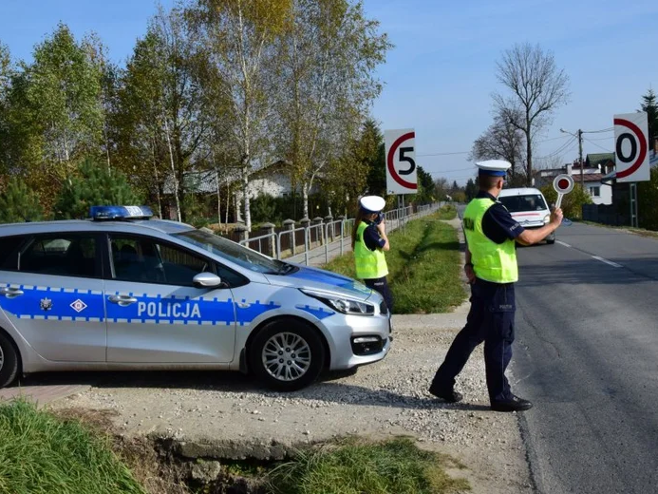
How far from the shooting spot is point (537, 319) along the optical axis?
9.70 metres

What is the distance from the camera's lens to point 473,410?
5501 mm

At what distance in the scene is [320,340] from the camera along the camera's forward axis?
6126 millimetres

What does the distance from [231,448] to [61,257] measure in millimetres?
2610

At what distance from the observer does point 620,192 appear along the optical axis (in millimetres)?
52511

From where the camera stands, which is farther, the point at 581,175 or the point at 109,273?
the point at 581,175

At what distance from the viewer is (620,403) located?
557cm

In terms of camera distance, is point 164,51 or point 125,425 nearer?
point 125,425

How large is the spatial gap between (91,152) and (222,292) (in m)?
26.9

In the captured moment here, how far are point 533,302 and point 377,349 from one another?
18.4 ft

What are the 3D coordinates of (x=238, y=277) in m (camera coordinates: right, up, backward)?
(-0.78, -0.27, -6.26)

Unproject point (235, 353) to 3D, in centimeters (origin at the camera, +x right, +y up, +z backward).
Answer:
(-79, -91, -615)

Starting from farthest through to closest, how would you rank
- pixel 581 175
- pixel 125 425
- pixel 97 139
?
pixel 581 175 > pixel 97 139 > pixel 125 425

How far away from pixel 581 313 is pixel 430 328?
7.48 ft

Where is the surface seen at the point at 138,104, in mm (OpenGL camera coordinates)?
(-8736, 6498, -33119)

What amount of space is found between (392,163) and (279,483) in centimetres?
1114

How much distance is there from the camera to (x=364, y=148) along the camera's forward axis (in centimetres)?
3961

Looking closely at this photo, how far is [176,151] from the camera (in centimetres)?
3501

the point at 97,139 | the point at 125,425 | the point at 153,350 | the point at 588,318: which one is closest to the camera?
the point at 125,425

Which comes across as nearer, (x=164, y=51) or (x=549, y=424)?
(x=549, y=424)

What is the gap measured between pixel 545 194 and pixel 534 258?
36674mm

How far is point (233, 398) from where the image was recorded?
593 cm

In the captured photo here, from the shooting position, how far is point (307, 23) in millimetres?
34387
